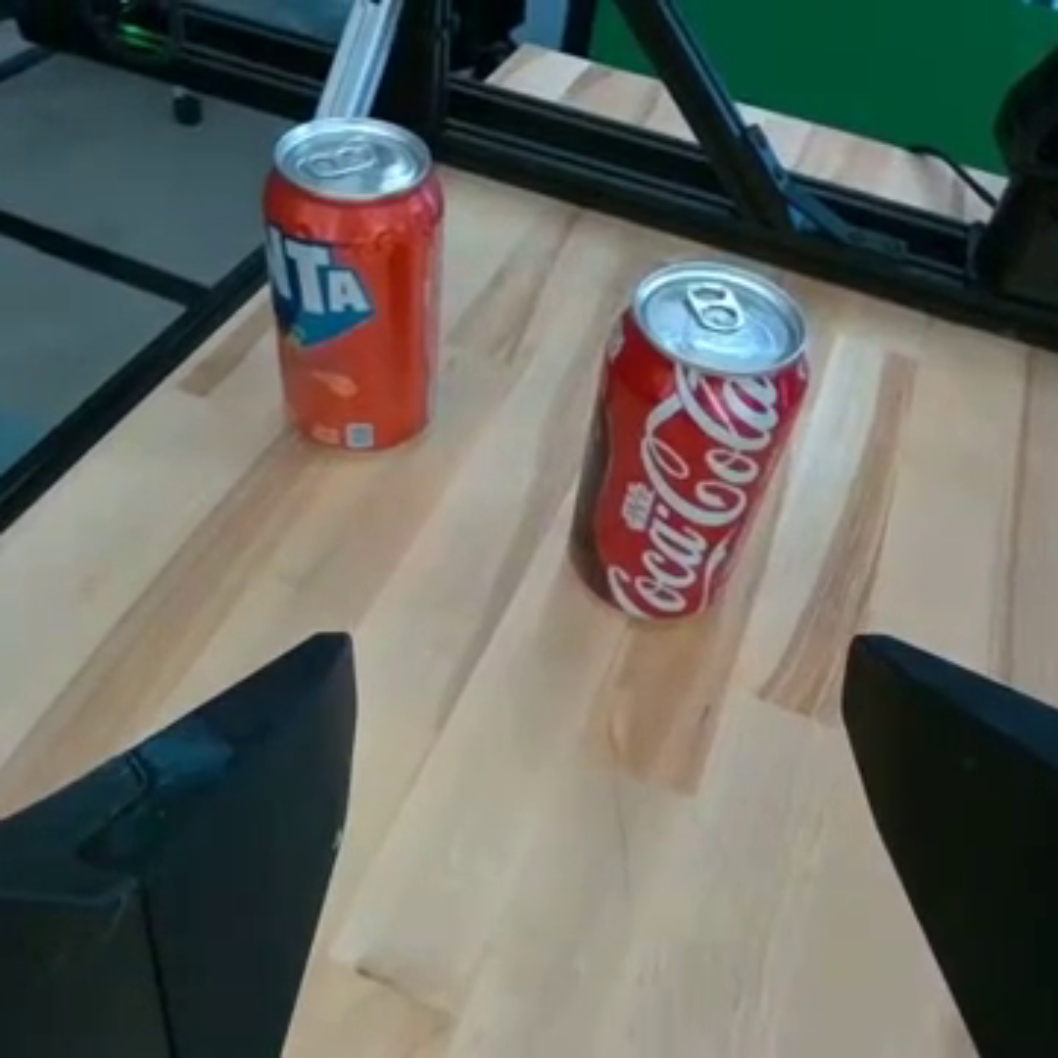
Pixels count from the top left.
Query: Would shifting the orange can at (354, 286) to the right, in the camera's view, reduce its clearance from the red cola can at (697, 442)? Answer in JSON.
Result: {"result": "yes"}
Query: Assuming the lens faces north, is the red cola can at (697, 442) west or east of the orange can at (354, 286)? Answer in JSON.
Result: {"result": "east"}
